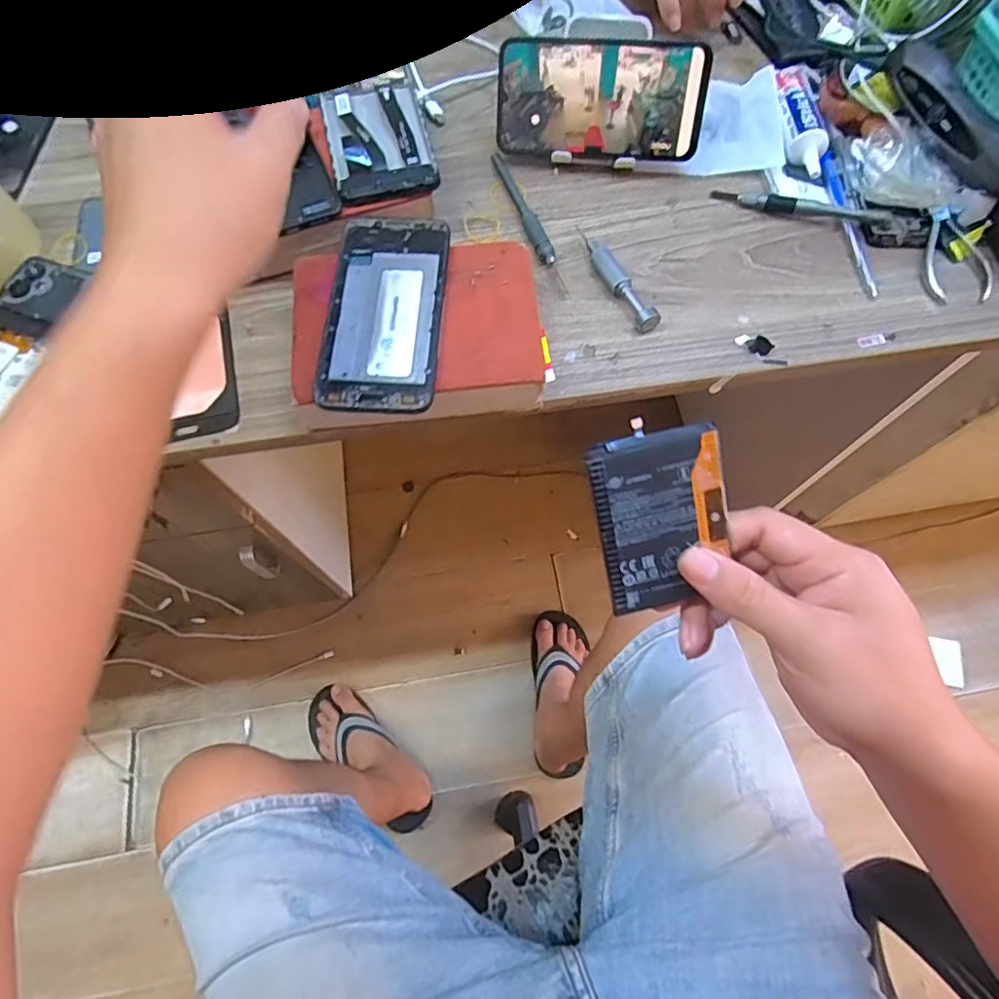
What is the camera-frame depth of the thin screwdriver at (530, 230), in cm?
46.0
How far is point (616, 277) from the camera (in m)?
0.430
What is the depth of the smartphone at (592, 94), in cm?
45.3
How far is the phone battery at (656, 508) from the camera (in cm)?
28.2
